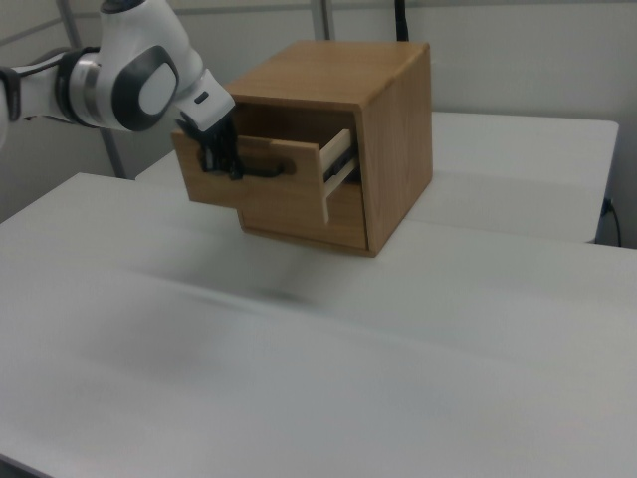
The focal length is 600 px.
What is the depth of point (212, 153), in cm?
93.8
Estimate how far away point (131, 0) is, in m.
0.74
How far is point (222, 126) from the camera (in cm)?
91.8
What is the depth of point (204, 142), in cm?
92.4
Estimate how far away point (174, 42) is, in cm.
78.5
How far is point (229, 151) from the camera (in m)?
0.97
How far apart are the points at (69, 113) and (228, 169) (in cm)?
26.5
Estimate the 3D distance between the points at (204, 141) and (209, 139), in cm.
0.9
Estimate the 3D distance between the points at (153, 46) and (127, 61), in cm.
4.3
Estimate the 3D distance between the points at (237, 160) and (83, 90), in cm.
32.6
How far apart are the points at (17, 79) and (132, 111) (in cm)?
13.8
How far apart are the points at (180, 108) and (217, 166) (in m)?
0.12
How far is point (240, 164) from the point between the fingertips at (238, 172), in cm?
1.4
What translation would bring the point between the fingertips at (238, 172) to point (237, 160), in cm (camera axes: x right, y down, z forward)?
0.0, -1.9, -1.3
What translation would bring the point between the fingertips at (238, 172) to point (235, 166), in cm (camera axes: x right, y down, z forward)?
0.0, -0.6, -3.8
